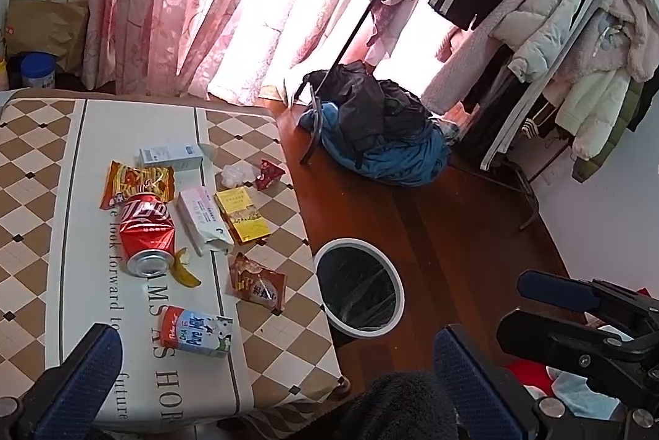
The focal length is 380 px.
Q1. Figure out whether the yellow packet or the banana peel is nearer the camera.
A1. banana peel

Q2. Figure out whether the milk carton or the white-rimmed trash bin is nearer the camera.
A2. milk carton

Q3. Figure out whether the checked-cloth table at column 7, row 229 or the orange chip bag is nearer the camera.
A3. checked-cloth table

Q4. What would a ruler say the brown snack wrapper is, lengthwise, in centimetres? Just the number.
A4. 9.0

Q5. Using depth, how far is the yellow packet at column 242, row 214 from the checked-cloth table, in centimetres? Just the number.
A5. 38.1

